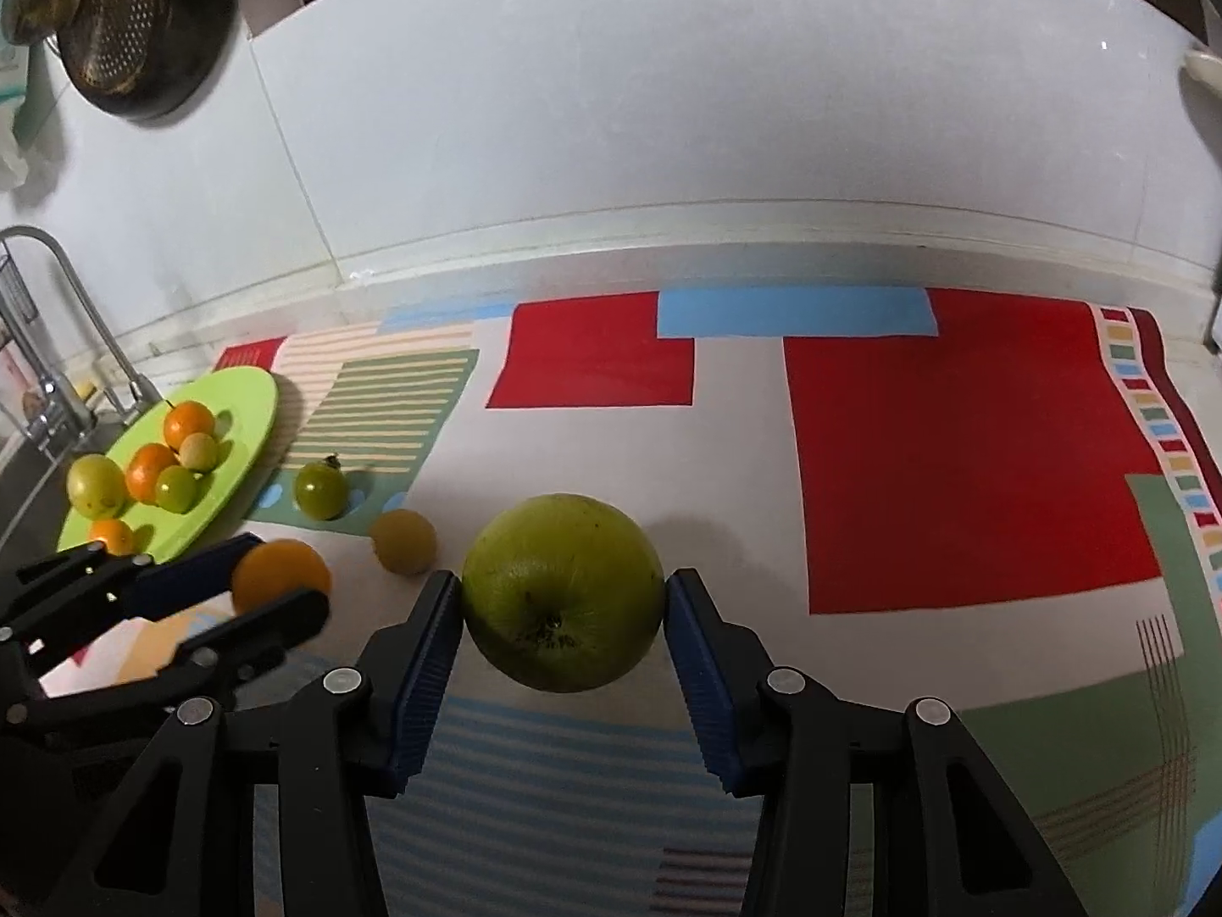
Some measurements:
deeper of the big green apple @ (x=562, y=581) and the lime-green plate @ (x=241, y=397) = lime-green plate
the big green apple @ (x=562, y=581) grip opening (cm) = 4.4
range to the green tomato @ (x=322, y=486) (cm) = 22.0
